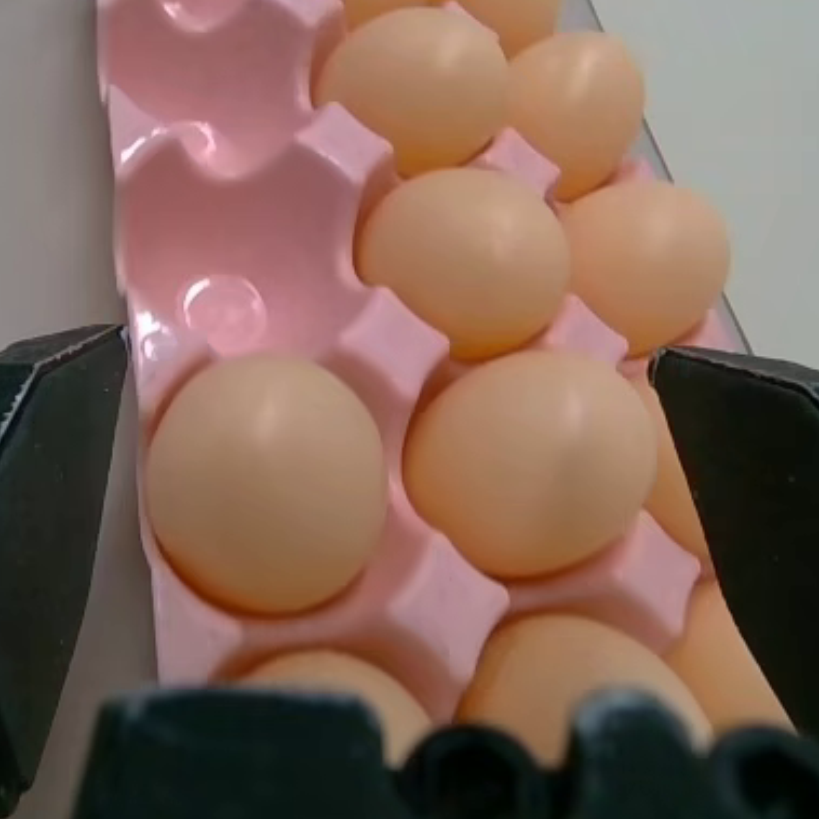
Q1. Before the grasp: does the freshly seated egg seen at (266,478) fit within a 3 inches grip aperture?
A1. yes

